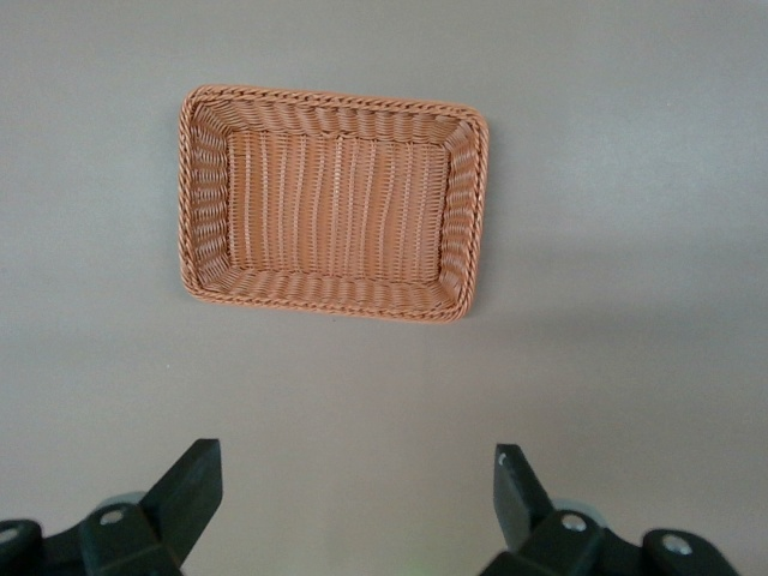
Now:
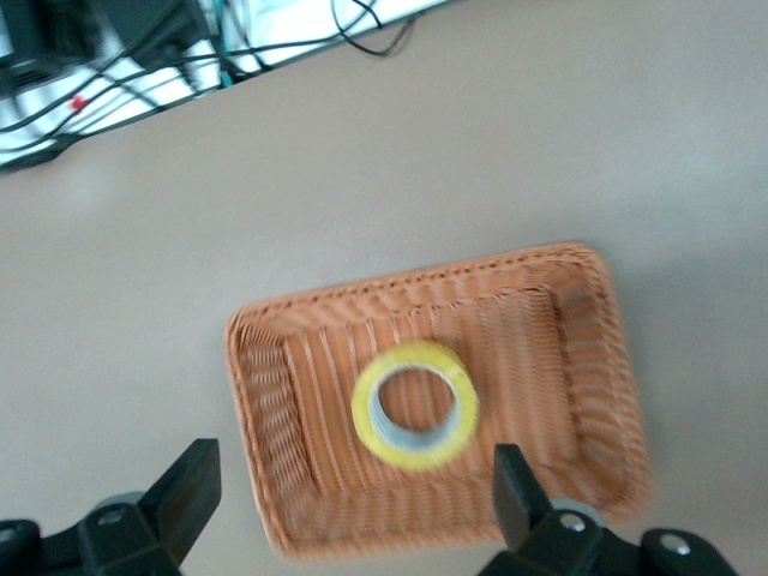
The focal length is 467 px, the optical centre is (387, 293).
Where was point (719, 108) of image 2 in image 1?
[612, 44]
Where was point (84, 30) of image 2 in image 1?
out of view
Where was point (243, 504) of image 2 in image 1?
[164, 261]
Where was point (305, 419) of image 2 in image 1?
[232, 204]
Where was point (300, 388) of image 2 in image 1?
[234, 177]
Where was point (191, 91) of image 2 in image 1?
out of view
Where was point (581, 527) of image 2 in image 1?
on the gripper
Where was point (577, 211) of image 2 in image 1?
[487, 94]
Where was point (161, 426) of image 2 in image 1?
[107, 180]
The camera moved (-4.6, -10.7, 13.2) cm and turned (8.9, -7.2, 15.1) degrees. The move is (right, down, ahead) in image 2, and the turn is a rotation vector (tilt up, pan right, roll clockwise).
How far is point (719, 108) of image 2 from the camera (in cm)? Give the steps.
Same point in image 1: (612, 44)
Lens distortion: small
Corrected for the turn = (612, 44) rotated by (-8.9, 7.2, -15.1) degrees = (603, 63)
Disparity in x = 603 - 719 = -116 px
Pixels from centre = 603 - 387 = 216 px
Depth = (focal length * move right - pixels from centre * move ahead) / disparity = (467 * (-4.6) - 216 * 13.2) / (-116) = (-2148.2 - 2851.2) / (-116) = -4999.4 / (-116) = 43.1 cm
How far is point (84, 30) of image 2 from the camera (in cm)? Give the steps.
Same point in image 1: out of view, so can't triangulate
Depth by eye: about 49.3 cm
